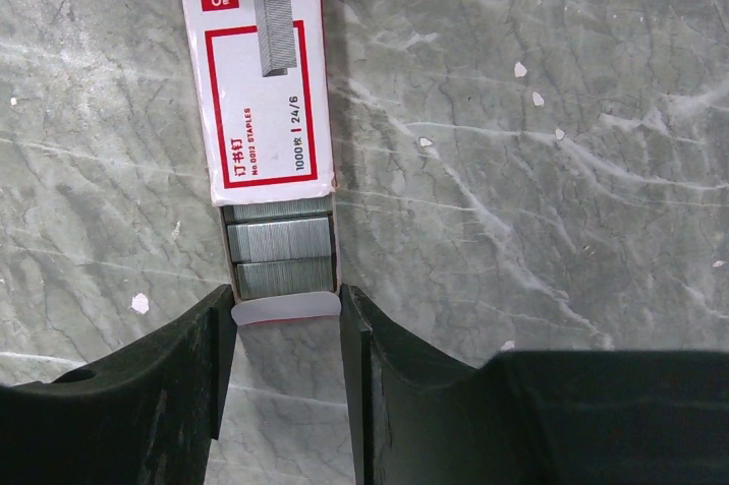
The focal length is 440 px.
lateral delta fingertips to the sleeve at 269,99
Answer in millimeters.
4 mm to the left.
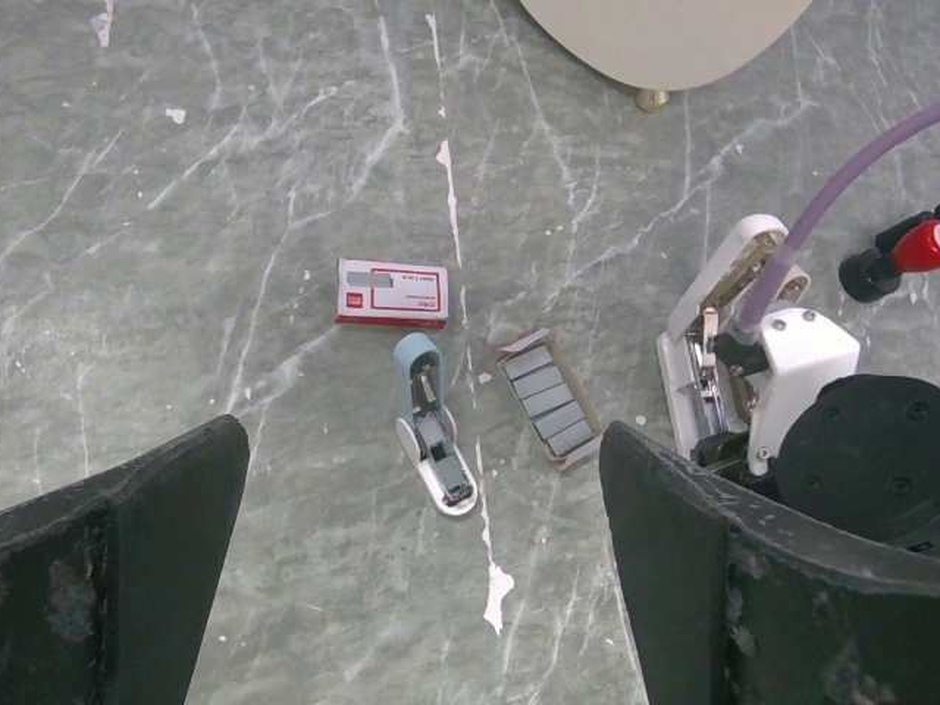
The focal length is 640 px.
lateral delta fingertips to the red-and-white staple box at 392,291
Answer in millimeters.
29 mm to the left.
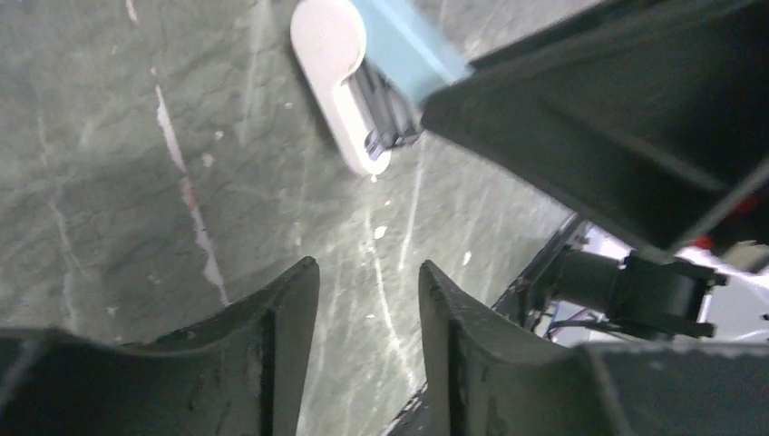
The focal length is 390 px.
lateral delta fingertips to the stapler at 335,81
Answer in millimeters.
10 mm to the left.
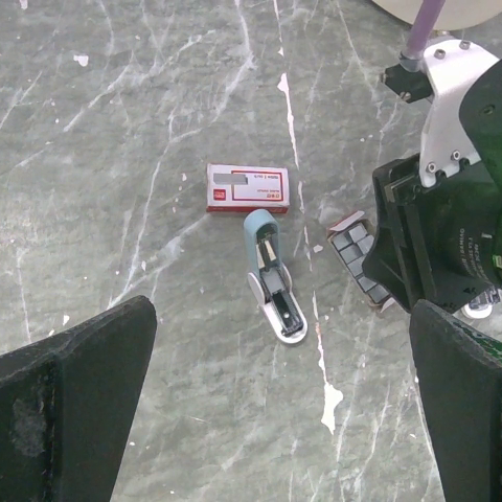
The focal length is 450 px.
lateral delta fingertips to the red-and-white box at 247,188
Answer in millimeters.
39 mm to the left.
